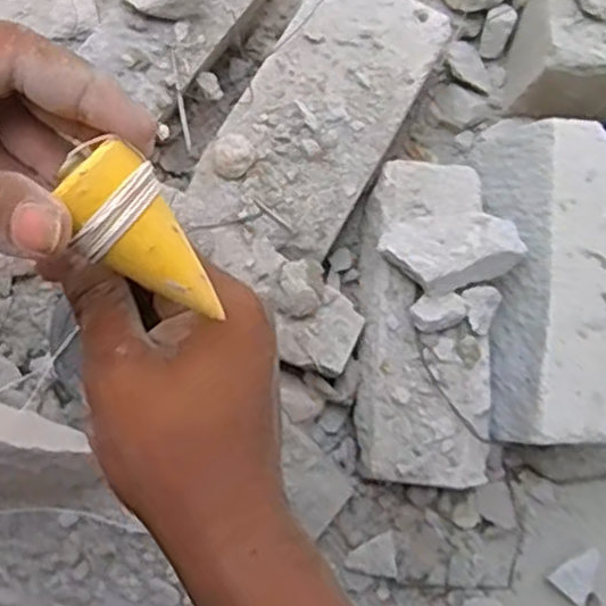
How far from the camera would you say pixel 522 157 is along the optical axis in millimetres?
554

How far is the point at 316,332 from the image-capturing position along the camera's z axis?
501mm

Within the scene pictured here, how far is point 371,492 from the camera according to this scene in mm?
555

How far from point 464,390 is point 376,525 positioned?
0.11 metres

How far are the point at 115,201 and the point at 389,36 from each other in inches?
14.90

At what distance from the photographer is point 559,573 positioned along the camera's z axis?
0.57 meters

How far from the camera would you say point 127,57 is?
0.51 m

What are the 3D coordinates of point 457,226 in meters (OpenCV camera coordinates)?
(0.093, -0.050, 0.507)

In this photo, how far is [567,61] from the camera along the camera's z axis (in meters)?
0.55

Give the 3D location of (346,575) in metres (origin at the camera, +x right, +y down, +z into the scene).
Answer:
(0.022, 0.165, 0.547)

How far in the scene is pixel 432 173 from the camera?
0.54 m

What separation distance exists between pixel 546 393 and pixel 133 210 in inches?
13.67

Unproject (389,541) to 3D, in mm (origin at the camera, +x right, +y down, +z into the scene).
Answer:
(48, 141, 540)

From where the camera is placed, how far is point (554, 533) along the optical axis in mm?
582

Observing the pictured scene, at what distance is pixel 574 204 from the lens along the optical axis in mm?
532
